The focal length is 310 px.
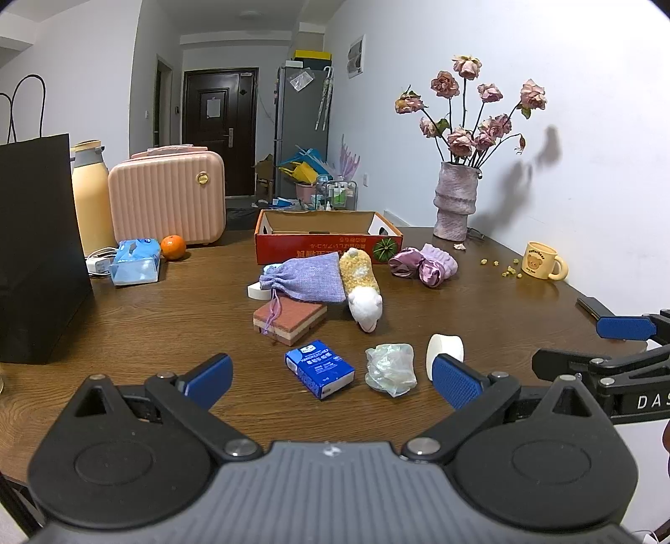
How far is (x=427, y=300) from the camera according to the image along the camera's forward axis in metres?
0.584

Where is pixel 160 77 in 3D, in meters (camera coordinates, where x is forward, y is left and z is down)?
(3.028, 2.283, -2.674)

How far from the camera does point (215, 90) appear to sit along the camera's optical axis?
3.964 meters

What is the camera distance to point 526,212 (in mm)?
851

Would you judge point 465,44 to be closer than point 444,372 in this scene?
No

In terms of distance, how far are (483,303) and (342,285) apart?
302mm

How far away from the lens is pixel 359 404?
34.4 centimetres

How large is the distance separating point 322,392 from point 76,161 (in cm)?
82.9

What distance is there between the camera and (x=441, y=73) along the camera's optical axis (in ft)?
2.069

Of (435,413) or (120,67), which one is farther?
(120,67)

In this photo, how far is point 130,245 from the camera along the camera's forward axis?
57.9 centimetres

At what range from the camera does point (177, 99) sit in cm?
365.7

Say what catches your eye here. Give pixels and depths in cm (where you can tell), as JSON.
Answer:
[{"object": "crumpled clear plastic bag", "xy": [392, 368]}, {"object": "yellow-and-white plush toy", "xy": [362, 288], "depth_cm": 47.9}, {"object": "layered red-brown sponge block", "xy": [289, 319], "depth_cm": 43.9}, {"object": "brown wooden table", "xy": [147, 301], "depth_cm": 50.5}, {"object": "lilac drawstring pouch", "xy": [303, 278], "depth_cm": 48.0}, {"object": "open red cardboard box", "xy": [326, 242], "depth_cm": 67.6}]

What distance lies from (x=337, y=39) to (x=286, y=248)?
3.069 metres

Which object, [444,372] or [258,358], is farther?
[258,358]

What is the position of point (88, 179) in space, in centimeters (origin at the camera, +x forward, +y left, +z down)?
(59.2, 62.9, -25.8)

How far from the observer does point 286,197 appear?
10.762ft

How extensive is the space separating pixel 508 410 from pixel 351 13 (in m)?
3.228
